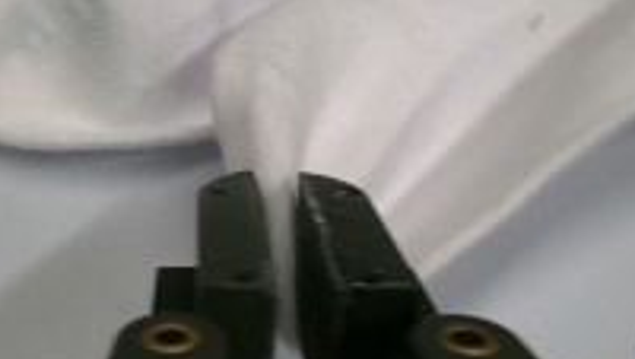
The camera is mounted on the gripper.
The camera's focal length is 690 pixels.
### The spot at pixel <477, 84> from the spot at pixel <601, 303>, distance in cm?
5.8

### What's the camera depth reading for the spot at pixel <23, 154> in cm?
12.3

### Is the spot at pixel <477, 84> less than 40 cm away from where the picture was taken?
Yep.

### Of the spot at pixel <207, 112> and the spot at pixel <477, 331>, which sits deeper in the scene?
spot at pixel <207, 112>

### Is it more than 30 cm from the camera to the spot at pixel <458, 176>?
Nope.

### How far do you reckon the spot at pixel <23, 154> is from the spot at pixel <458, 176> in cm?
9.3

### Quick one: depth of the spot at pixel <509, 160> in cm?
16.7

